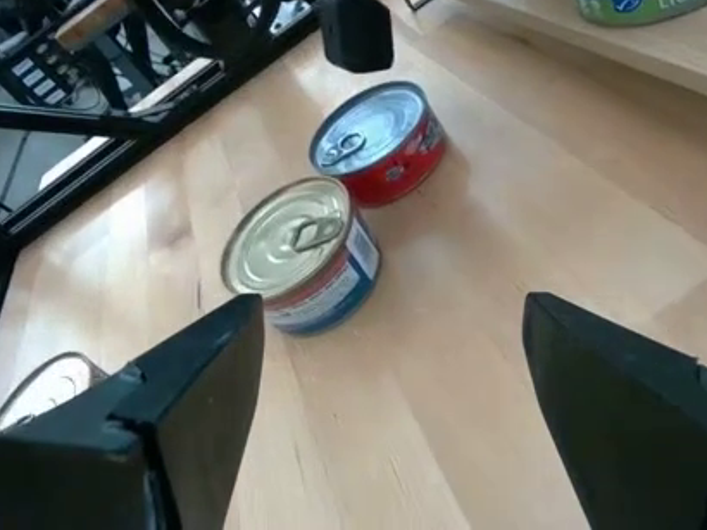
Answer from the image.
Can you tell how far the red-sided can @ (376, 147) is from the camera, in centimeters? No need to be exact. -> 34 cm
Does the direction the gripper faces take it within 4 cm of the red-sided can @ (376, 147)? -> Yep
